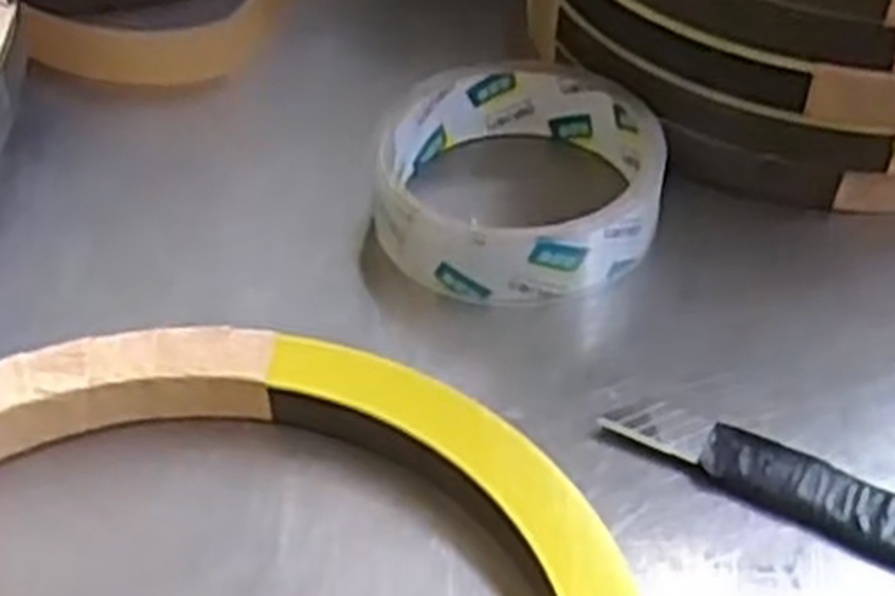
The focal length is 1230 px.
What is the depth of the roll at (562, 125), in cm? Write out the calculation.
Opposite edges: (372, 184), (665, 182)
Real size ~ 9.0 cm
Size in pixels = sqrt((665 - 372)**2 + (184 - 182)**2) = 293 px
Distance from the camera = focal length * real size / size in pixels = 1230 * 9.0 / 293 = 37.8 cm
